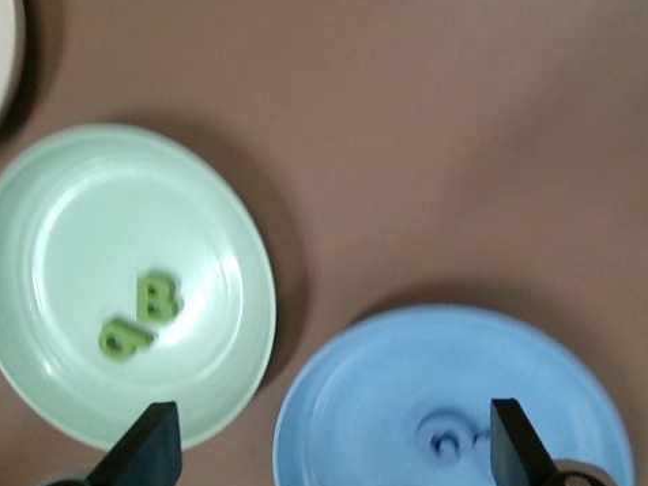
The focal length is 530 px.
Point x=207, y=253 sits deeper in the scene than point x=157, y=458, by 7.5 inches.
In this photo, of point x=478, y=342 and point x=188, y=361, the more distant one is point x=188, y=361.
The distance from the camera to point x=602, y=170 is 10.5 inches.
